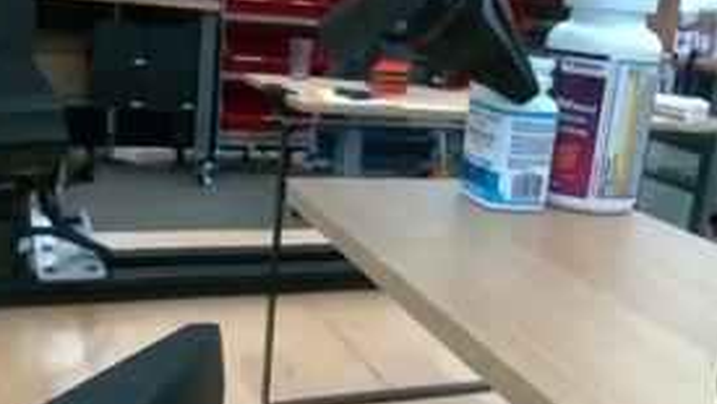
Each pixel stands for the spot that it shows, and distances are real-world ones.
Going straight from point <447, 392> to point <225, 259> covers 24.2 cm.
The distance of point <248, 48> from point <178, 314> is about 335.6 cm.
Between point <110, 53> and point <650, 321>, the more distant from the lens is point <110, 53>.
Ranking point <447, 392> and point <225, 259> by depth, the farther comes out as point <225, 259>.
